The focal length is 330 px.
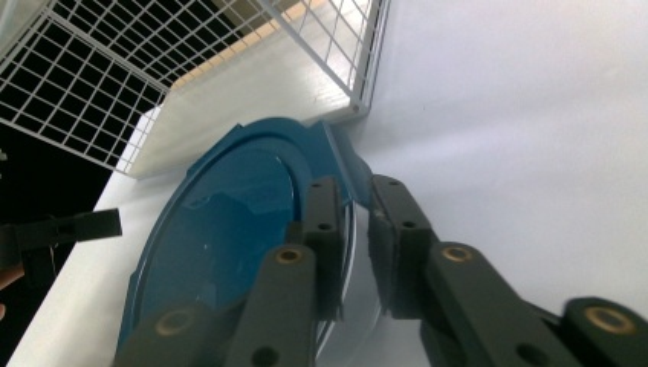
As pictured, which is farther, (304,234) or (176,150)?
(176,150)

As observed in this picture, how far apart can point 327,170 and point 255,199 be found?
4.6cm

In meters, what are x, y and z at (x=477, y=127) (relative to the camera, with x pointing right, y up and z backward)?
(0.081, 0.029, -0.174)

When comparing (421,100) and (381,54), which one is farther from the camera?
(381,54)

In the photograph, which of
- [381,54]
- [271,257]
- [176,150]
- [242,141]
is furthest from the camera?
[176,150]

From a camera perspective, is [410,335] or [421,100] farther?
[421,100]

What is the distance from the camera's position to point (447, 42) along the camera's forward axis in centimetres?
21.4

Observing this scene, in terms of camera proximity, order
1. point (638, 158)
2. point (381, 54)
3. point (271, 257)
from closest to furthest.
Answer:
point (271, 257) < point (638, 158) < point (381, 54)

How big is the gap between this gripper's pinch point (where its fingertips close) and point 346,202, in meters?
0.012

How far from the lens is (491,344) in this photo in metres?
0.046

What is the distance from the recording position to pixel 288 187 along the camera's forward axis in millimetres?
132

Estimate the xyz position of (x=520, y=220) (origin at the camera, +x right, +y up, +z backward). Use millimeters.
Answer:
(84, -16, -142)

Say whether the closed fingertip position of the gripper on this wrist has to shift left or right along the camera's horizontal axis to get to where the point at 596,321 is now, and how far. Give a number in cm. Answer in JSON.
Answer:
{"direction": "right", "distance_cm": 3.4}

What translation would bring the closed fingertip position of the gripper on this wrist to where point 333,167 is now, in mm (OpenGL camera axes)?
(-5, 12, -3)

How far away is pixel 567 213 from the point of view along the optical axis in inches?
5.20

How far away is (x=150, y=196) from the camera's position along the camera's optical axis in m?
0.414

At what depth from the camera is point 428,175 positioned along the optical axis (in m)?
0.180

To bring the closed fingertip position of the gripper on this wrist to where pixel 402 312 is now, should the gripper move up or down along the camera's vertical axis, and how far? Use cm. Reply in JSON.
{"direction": "down", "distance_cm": 2.5}

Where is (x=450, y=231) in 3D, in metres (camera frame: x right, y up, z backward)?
(0.061, -0.023, -0.159)

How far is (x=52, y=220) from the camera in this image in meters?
0.258

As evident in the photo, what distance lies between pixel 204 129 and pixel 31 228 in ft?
0.585

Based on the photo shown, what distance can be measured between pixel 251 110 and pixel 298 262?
10.72 inches

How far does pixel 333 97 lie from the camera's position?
0.243 m

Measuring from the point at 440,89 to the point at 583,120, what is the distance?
76 mm

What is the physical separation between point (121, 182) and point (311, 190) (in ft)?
1.736

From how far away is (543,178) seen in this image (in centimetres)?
14.3

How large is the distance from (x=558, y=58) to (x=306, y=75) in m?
0.180
